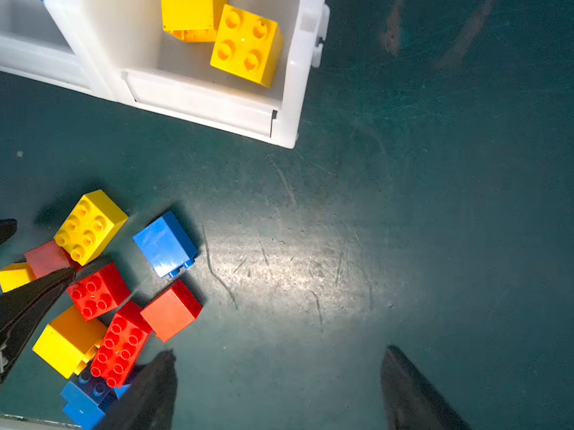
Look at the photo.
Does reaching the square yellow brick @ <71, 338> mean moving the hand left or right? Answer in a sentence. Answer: Horizontally, the square yellow brick @ <71, 338> is offset from the gripper to the left.
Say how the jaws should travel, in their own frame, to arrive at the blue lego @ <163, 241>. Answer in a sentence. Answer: It's 8.2 cm to the left, 3.9 cm down and 13.4 cm forward in the gripper's frame.
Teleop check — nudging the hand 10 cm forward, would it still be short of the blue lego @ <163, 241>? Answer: Yep.
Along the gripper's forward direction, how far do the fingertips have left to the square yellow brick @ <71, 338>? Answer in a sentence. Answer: The gripper's remaining advance to be level with the square yellow brick @ <71, 338> is 11.3 cm.
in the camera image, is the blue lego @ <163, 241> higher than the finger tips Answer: Yep.
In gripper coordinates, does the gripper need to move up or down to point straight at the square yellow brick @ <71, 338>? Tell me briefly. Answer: You'd move down.
